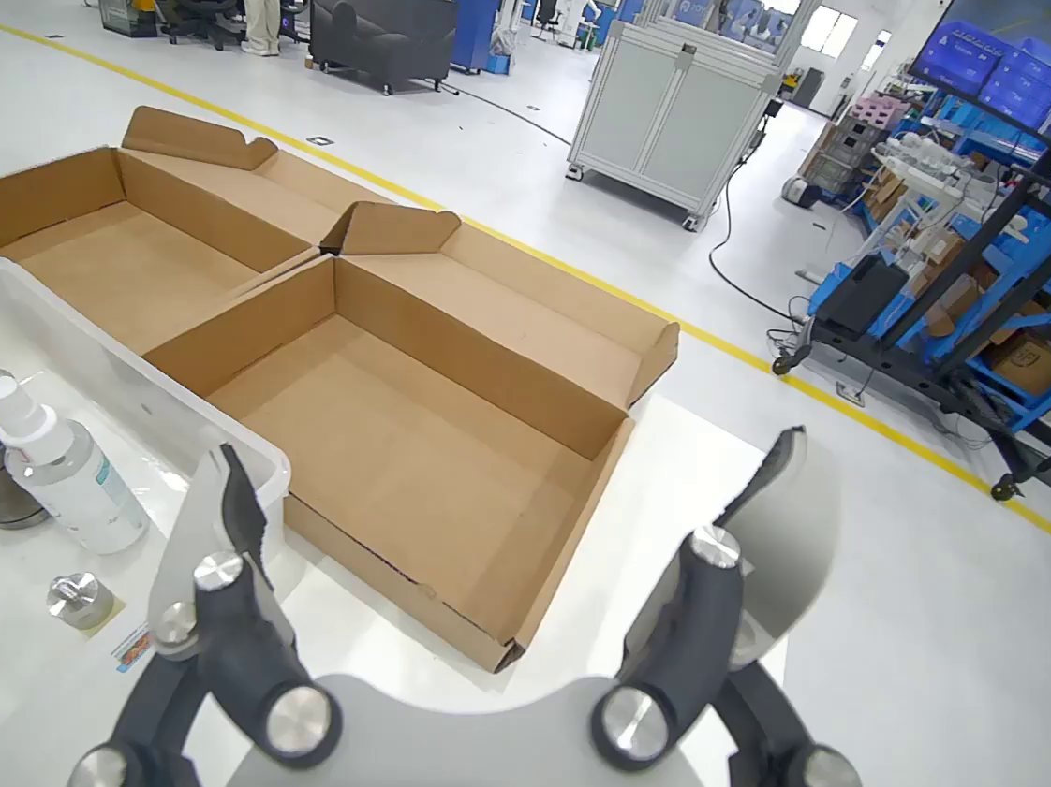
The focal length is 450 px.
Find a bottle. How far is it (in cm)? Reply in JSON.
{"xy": [54, 459], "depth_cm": 21.7}
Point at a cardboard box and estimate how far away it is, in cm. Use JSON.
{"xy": [450, 465], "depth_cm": 38.0}
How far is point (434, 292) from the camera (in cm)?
44.3
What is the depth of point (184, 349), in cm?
33.5
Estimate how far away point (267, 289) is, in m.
0.378
